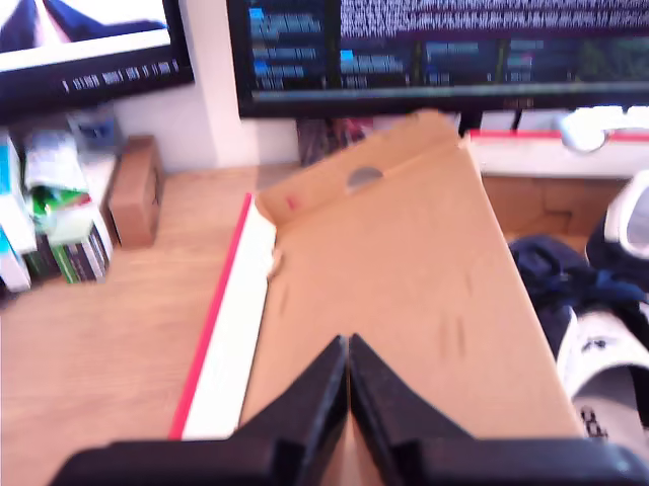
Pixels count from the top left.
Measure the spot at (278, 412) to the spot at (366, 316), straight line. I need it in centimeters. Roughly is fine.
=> Approx. 22 cm.
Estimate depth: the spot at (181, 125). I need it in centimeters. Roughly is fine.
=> Approx. 55 cm.
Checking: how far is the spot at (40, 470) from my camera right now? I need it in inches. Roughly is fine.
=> Approx. 11 in.
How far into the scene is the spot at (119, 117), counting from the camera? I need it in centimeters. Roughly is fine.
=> Approx. 53 cm.
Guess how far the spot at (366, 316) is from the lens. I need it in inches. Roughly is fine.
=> Approx. 12 in.
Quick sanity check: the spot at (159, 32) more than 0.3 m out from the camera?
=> Yes.
